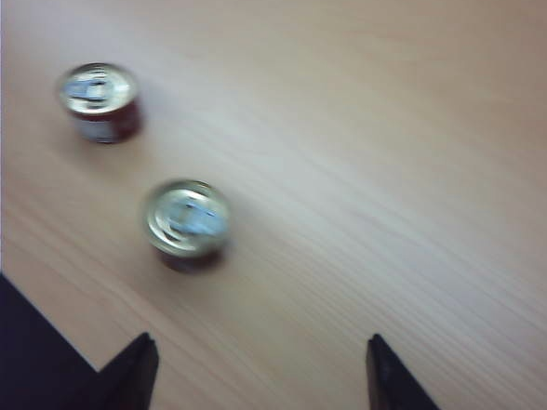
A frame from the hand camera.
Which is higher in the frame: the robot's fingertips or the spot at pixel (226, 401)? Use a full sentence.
In the frame, the robot's fingertips appear higher than the spot at pixel (226, 401).
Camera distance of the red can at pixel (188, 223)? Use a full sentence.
The red can at pixel (188, 223) is at a depth of 26.4 centimeters.
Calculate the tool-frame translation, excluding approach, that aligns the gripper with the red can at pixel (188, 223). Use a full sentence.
The in-plane displacement from the gripper axis to the red can at pixel (188, 223) amounts to 6.6 centimeters to the left and 7.6 centimeters down.
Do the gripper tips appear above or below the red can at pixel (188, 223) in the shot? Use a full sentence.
In the shot, the gripper tips are below the red can at pixel (188, 223).
